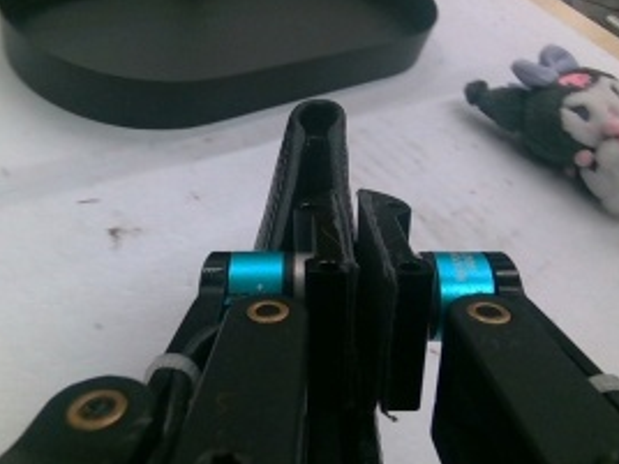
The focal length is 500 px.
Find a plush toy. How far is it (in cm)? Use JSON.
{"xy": [567, 109], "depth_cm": 29.5}
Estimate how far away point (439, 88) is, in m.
0.360
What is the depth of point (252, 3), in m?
0.364
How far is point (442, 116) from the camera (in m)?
0.335
